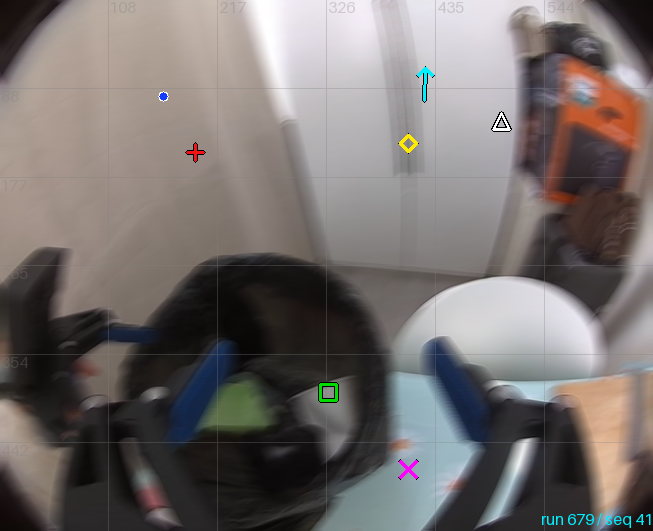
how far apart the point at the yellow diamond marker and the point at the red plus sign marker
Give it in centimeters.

79.3 centimetres

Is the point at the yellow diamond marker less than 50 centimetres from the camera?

no

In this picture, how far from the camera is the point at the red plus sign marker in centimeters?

55.6 centimetres

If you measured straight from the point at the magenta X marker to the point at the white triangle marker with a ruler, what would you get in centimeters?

110.1 centimetres

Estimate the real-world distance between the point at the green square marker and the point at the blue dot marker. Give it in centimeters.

70.3 centimetres

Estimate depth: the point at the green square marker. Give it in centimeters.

23.6 centimetres

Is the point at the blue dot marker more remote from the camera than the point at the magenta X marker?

yes

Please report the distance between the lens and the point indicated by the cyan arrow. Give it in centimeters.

64.0 centimetres

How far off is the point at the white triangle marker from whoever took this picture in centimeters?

66.4 centimetres

